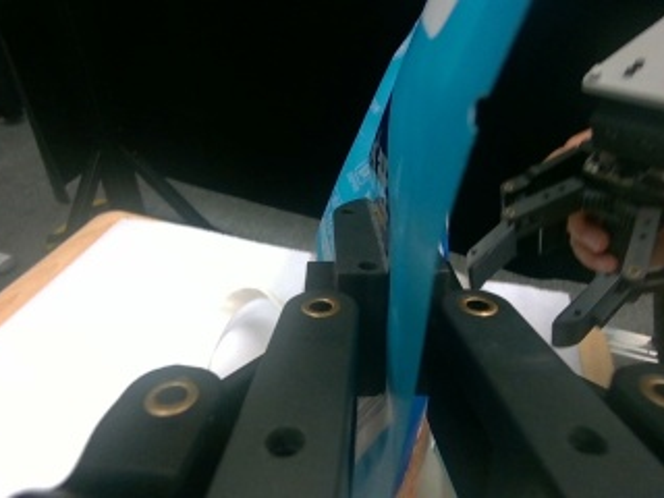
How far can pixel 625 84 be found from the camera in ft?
0.73

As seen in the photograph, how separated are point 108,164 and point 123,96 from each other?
222mm

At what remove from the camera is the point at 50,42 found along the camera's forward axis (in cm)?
118.5

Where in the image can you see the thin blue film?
[428, 187]

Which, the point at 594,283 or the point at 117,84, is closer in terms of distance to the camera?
the point at 594,283

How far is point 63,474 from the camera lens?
311mm

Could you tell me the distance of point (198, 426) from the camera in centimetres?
5.4

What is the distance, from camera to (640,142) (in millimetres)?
228

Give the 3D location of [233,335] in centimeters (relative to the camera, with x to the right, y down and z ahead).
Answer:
(-8.7, 7.6, 40.2)

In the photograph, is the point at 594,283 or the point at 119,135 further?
the point at 119,135

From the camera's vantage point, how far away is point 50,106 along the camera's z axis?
49.21 inches

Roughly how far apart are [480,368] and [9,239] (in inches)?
72.81

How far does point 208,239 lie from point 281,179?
80.2cm

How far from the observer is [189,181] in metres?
1.45

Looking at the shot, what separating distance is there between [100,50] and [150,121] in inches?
8.69

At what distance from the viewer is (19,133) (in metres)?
2.15

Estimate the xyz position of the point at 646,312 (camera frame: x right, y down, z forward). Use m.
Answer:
(0.972, 0.196, 1.359)

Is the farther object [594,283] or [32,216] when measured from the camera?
[32,216]
